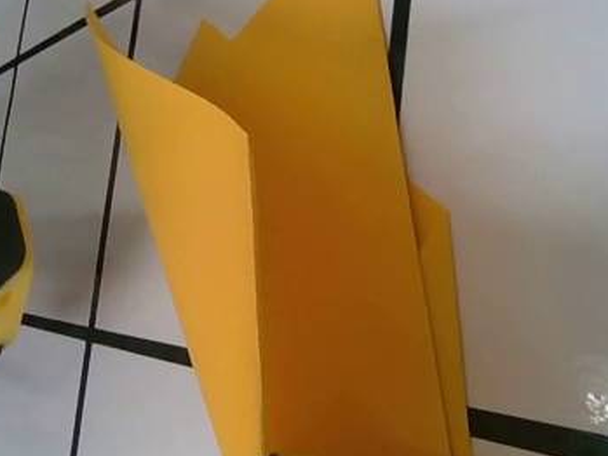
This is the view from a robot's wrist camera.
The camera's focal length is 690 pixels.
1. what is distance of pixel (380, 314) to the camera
~10.9 centimetres
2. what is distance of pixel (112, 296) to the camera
~18.0 centimetres
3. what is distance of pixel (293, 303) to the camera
~12.1 centimetres
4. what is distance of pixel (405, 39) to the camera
~11.9 centimetres
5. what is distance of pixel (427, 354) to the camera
~10.2 centimetres
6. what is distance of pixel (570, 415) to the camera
~8.8 centimetres
